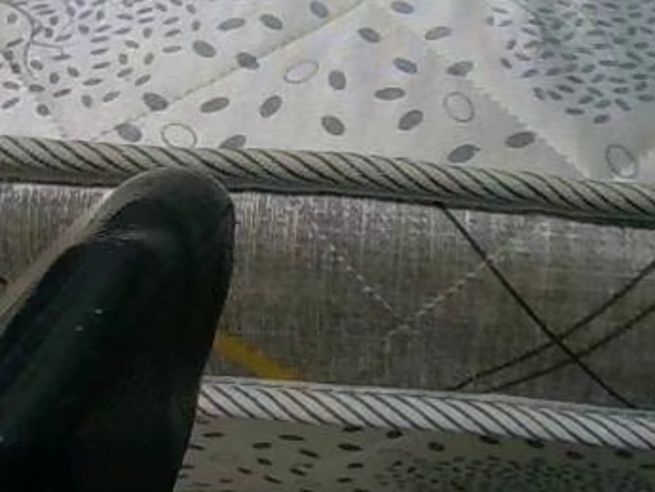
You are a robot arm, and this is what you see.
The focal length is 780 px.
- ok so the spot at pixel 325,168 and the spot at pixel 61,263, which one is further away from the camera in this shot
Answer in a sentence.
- Out of the spot at pixel 325,168 and the spot at pixel 61,263, the one further from the camera is the spot at pixel 325,168.
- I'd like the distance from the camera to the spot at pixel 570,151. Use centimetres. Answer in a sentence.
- The spot at pixel 570,151 lies at roughly 20.7 centimeters from the camera.
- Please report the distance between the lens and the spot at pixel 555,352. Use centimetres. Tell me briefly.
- The depth of the spot at pixel 555,352 is 20.9 centimeters.
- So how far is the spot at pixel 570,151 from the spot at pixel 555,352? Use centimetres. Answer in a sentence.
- distance from the spot at pixel 570,151 to the spot at pixel 555,352 is roughly 5.5 centimeters
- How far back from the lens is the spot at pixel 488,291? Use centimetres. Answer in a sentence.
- The camera is separated from the spot at pixel 488,291 by 20.4 centimeters.
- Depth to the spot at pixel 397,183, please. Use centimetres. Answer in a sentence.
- Looking through the camera, the spot at pixel 397,183 is about 20.4 centimeters away.
